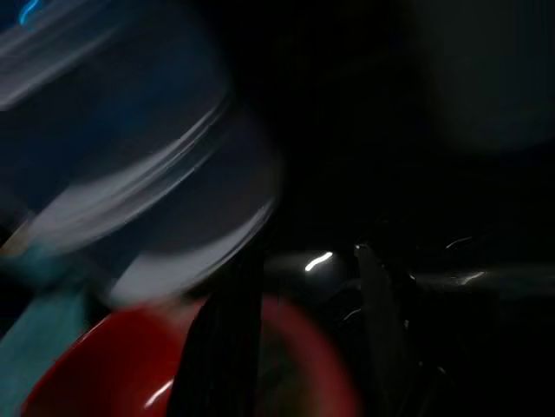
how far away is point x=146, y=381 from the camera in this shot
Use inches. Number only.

9.1

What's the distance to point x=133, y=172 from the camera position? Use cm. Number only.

25.6

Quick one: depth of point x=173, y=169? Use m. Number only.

0.255

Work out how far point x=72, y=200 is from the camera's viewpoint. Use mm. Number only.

258

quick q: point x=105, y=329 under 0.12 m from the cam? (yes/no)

no

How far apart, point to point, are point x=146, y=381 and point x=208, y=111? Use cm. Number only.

20.0

